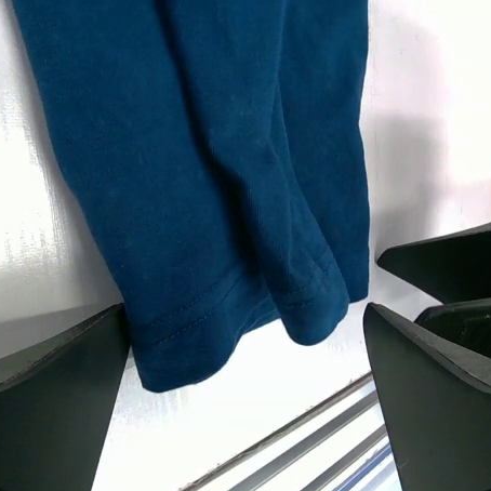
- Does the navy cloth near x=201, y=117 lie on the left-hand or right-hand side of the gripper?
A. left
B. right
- A
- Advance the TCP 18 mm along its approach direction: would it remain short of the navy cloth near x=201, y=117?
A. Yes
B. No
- A
